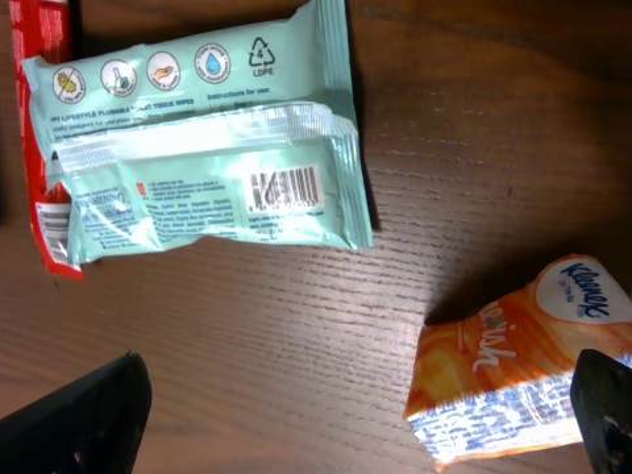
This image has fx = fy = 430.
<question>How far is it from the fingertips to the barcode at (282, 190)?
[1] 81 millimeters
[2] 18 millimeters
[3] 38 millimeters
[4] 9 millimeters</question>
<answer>1</answer>
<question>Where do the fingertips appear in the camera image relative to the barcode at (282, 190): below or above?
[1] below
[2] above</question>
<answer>1</answer>
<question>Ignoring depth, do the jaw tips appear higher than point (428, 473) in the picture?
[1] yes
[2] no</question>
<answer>1</answer>
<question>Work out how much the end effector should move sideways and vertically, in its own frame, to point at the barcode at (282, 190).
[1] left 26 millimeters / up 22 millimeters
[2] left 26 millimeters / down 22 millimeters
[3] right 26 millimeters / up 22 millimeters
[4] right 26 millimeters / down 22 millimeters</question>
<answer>1</answer>
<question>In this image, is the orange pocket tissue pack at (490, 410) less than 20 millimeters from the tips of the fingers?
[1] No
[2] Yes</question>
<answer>1</answer>
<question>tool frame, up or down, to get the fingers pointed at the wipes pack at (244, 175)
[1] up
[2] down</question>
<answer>1</answer>
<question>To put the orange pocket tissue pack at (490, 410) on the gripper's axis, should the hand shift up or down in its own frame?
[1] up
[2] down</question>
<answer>2</answer>
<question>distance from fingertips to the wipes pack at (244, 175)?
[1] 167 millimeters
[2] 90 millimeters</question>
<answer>2</answer>
